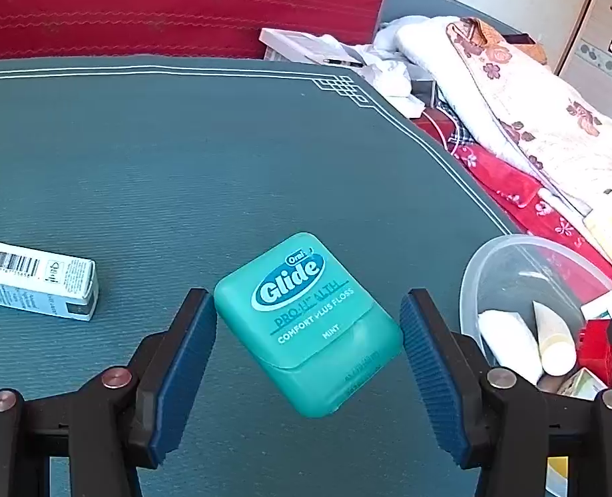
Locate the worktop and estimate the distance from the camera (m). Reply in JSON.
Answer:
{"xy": [179, 175], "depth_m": 0.289}

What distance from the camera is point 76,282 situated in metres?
0.17

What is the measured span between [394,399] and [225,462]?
98 millimetres

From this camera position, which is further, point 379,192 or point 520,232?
point 520,232

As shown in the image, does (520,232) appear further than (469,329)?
Yes

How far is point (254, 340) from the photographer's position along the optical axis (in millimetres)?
105

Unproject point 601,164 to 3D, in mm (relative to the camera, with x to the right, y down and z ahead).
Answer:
(1061, -262, 1174)

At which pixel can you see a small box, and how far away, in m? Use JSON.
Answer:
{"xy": [36, 280], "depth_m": 0.164}

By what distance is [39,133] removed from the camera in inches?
10.49

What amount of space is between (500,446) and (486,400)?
0.01 meters

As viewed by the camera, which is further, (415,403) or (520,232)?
(520,232)

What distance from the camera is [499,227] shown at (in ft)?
1.27

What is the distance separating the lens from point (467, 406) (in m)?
0.07

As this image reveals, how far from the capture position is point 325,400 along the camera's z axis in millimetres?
101

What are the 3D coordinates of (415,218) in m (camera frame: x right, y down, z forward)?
(0.095, -0.025, 0.348)

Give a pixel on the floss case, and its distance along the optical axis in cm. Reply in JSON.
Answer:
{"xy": [309, 323], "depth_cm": 10.7}

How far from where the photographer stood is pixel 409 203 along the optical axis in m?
0.36

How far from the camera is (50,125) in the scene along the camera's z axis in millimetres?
278

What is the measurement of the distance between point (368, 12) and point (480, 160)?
2.362ft

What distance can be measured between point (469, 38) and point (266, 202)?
1531mm
